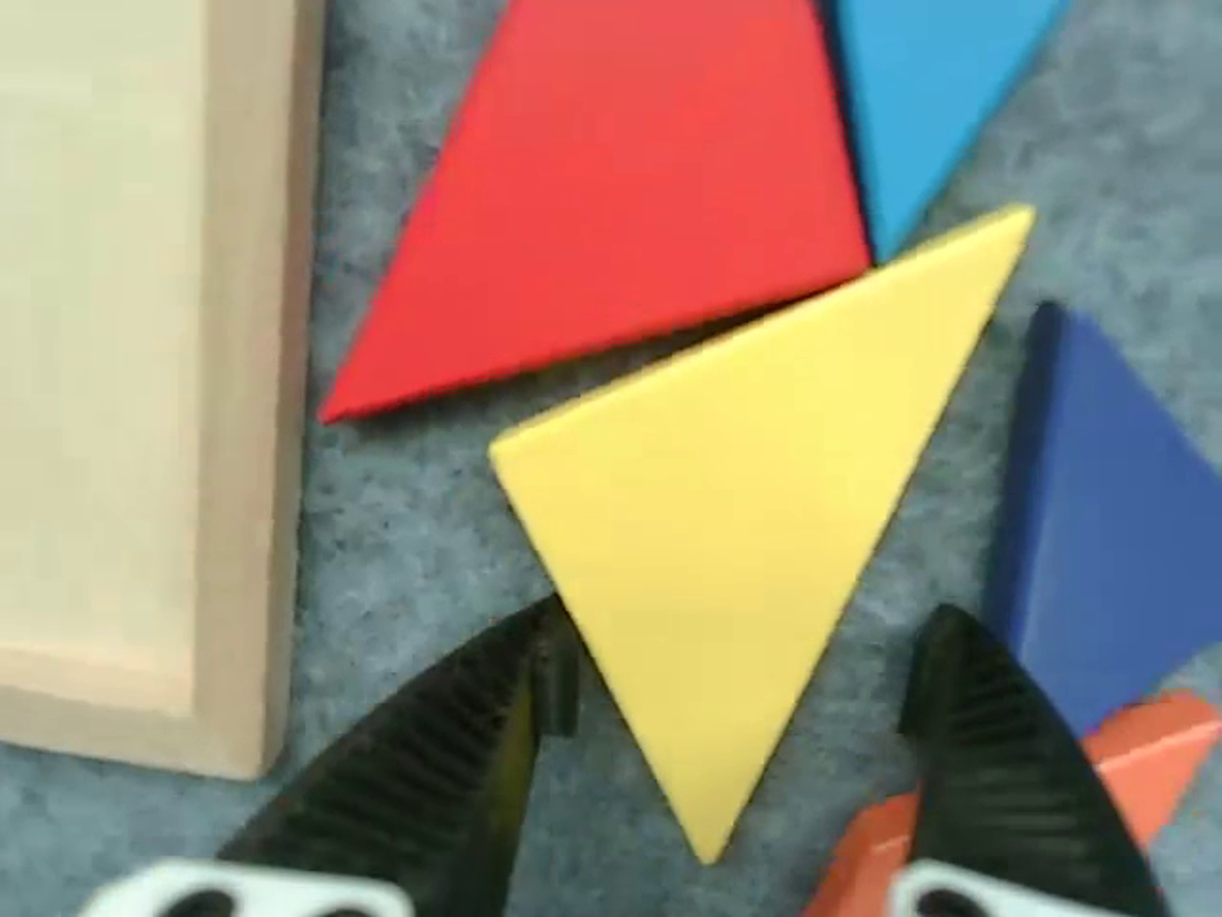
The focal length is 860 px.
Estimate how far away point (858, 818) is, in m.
0.125
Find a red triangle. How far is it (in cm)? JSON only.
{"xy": [642, 180], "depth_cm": 9.5}
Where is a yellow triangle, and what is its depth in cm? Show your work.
Pixel: (707, 501)
Edge pixels: (588, 395), (876, 539)
Size in the image = sqrt((876 - 588)**2 + (539 - 395)**2) = 322 px
Physical size ~ 3.9 cm
Depth = focal length * physical size / size in the image = 860 * 3.9 / 322 = 10.4 cm
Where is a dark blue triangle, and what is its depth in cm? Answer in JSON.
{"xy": [1104, 574], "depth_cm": 10.6}
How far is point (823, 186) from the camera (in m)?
0.095
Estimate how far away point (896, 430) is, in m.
0.101
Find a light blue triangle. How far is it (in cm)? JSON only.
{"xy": [930, 67], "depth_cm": 9.0}
